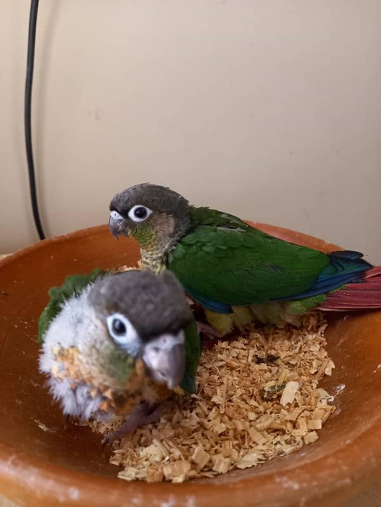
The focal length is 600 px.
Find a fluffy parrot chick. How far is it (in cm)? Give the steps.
Location: (117, 346)
Opposite edges: (49, 384), (187, 307)
Apparent span = sqrt((187 - 49)**2 + (384 - 307)**2) = 158 px
Physical span ~ 6.8 cm
Distance from the camera = focal length * physical span / apparent span = 600 * 6.8 / 158 = 25.8 cm
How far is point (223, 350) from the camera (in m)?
0.374
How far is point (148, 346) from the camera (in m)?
0.244
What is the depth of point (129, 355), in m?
0.250
